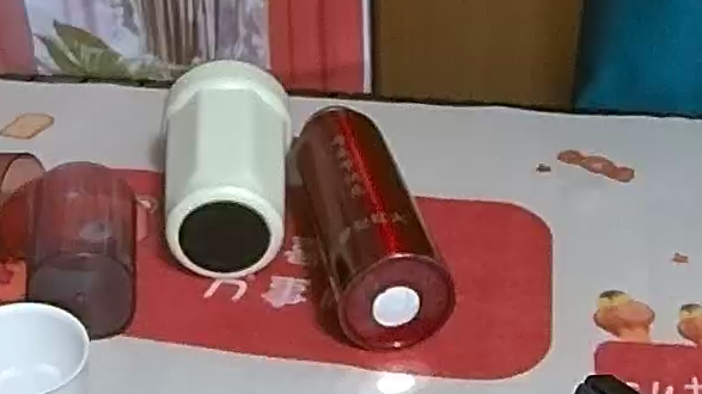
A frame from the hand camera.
Operator: How must the white cup @ [24, 354] translate in the camera frame (left/right, up/down, forward/back) to arrive where the white cylinder @ [224, 128] is? Roughly is fine.
Robot: Right by 9 cm / up by 12 cm / forward by 13 cm.
Operator: Measured from the white cylinder @ [224, 128], is the red cylinder @ [390, 278] up or down in the camera frame?
Robot: Down.
Operator: Is the white cylinder @ [224, 128] too wide for fingers limited to a 10 cm opening? True or false?
Robot: False.
Operator: Is the red cylinder @ [390, 278] narrow enough for a 10 cm grip? True or false?
Robot: True.
Operator: On the image's horizontal axis, does the red cylinder @ [390, 278] fall left or right of the white cup @ [24, 354]?
Robot: Right.
